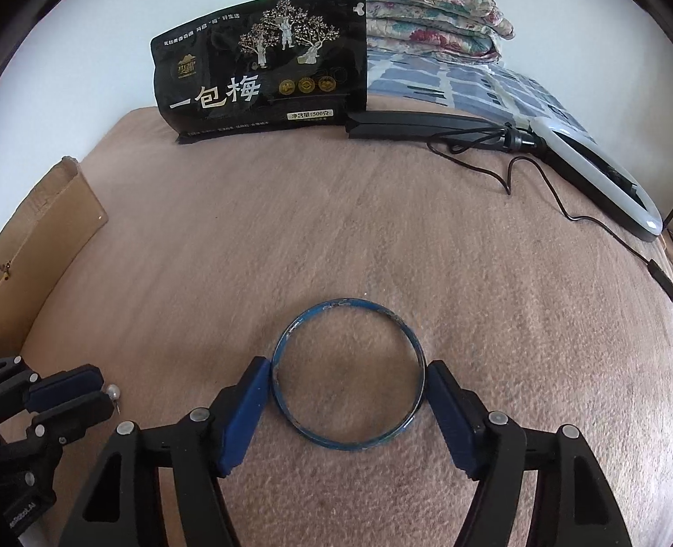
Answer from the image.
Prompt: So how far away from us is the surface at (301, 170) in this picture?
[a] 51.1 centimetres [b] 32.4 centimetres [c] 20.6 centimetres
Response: [c]

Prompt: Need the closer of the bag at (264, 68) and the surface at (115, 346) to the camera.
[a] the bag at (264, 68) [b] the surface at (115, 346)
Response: [b]

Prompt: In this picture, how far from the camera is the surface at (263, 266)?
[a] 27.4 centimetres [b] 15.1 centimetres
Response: [b]

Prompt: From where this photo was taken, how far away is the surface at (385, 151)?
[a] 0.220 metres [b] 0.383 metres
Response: [a]

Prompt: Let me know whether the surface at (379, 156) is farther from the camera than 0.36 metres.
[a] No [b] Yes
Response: [a]

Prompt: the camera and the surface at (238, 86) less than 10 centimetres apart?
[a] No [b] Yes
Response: [a]

